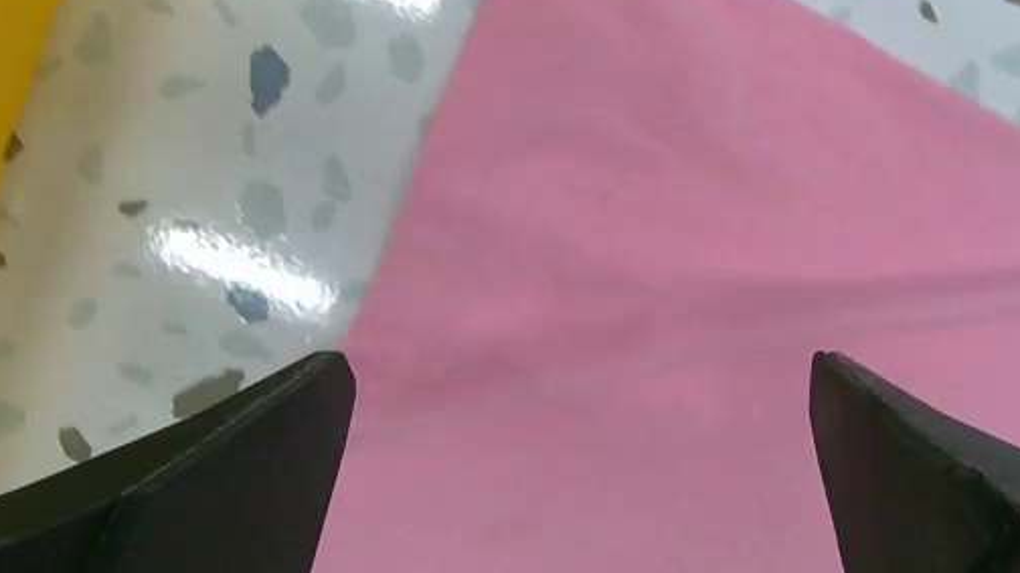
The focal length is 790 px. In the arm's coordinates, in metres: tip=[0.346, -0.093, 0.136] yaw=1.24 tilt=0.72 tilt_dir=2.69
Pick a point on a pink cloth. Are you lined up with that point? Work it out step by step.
Pink cloth: at (685, 187)
Where the gripper would land, going straight down: (551, 261)
Offset right in the image: about 0.047 m
Offset up in the image: about 0.026 m
Image right, in the arm's axes = (cos(yaw), sin(yaw)) = (cos(1.24), sin(1.24)) = (0.325, 0.946)
Image up, in the arm's axes = (-sin(yaw), cos(yaw)) = (-0.946, 0.325)
Move = offset right * image right + offset up * image up = 0.047 * (0.325, 0.946) + 0.026 * (-0.946, 0.325) = (-0.009, 0.053) m
Goal = tip + move = (0.346, -0.093) + (-0.009, 0.053) = (0.337, -0.040) m
Length of the move = sqrt((-0.009)^2 + 0.053^2) = 0.054 m
Lined up (within 0.02 m)? 0.054 >= 0.02, so no
